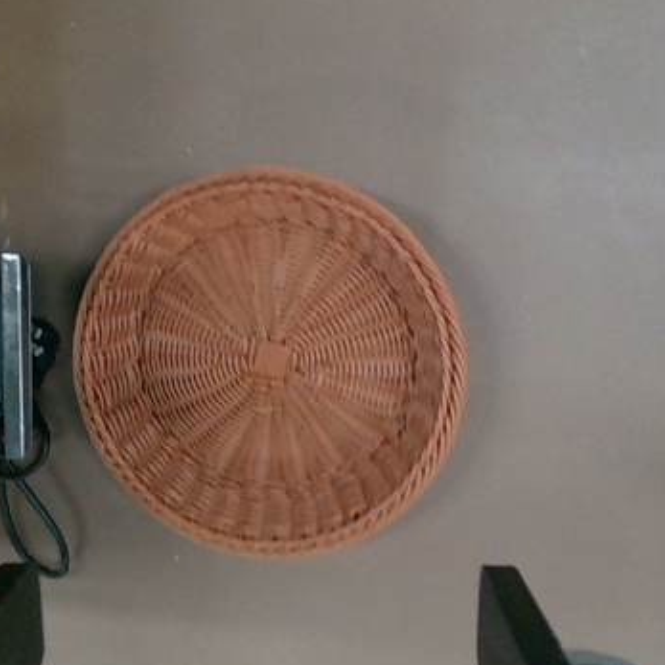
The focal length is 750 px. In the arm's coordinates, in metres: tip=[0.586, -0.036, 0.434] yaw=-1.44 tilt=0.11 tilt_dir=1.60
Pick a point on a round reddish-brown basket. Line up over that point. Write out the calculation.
Round reddish-brown basket: pixel (271, 345)
Spot straight below the gripper: (361, 320)
Error right in the picture: about -0.070 m
Error up in the picture: about -0.021 m
Picture right, in the arm's axes = (cos(yaw), sin(yaw)) = (cos(-1.44), sin(-1.44)) = (0.130, -0.991)
Picture up, in the arm's axes = (-sin(yaw), cos(yaw)) = (0.991, 0.130)
Move = error right * picture right + error up * picture up = -0.070 * (0.130, -0.991) + (-0.021) * (0.991, 0.130) = (-0.030, 0.067) m
New position = tip + move = (0.586, -0.036) + (-0.030, 0.067) = (0.556, 0.031) m
Distance to move = sqrt((-0.030)^2 + 0.067^2) = 0.073 m
Lined up to begin with (within 0.02 m)? 0.073 >= 0.02, so no
